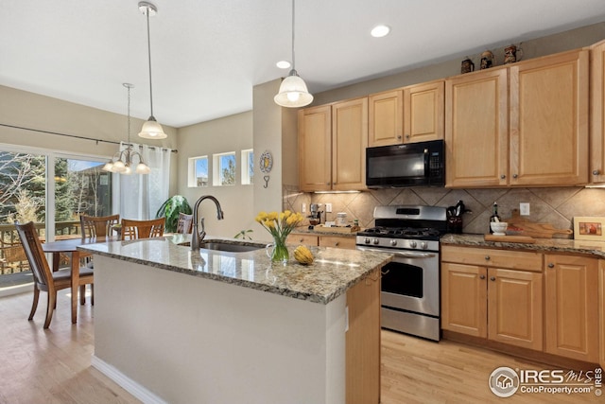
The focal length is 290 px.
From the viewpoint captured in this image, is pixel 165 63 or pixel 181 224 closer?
pixel 165 63

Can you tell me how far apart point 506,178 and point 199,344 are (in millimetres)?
2718

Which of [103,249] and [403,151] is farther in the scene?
[403,151]

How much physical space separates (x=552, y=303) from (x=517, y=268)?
312 mm

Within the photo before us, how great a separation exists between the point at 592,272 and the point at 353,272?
6.39 ft

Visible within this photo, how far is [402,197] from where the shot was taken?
11.0 feet

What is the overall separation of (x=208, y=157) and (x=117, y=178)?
1.54 m

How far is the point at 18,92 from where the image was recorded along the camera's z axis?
3.81 m

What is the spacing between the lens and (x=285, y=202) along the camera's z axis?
359 centimetres

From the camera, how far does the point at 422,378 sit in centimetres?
205

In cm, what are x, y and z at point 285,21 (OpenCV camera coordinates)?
(-14, -149, 239)

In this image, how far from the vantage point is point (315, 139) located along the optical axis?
3633 millimetres

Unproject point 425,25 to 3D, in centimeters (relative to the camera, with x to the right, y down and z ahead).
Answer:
(104, -149, 244)

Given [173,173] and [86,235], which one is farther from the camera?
[173,173]

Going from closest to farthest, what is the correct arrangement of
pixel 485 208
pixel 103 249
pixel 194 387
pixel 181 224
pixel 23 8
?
pixel 194 387, pixel 103 249, pixel 23 8, pixel 485 208, pixel 181 224

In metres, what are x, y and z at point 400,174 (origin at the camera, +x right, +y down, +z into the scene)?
(1.01, -0.28, 3.00)

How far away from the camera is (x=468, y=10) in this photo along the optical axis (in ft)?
7.39

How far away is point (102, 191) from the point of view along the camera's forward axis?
483 centimetres

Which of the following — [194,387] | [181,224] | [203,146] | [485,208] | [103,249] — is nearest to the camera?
[194,387]

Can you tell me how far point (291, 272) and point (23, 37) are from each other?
3.30 metres

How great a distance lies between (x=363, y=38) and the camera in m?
2.64

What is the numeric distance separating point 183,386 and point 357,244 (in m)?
1.93

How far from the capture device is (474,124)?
2.68 m
